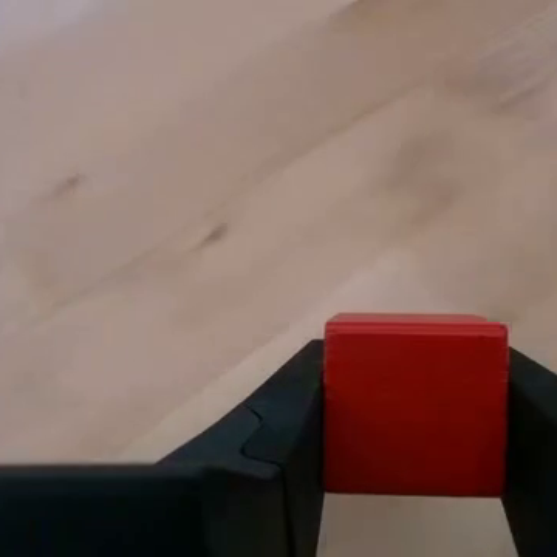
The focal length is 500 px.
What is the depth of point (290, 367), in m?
0.09
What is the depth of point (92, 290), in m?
0.15
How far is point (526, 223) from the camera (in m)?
0.18
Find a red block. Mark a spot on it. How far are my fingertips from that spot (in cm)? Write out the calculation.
Where the fingertips would meet: pixel (401, 371), depth ≈ 11.0 cm
Red block: pixel (415, 365), depth ≈ 8.1 cm
Ahead = object depth − fingertip depth = 8.1 − 11.0 = -2.9 cm
Right of the fingertips ≈ 0.0 cm
Down from the fingertips ≈ -0.6 cm
Total distance = √(ahead² + right² + down²) = √((-2.9)² + 0.0² + (-0.6)²) = 3.0 cm
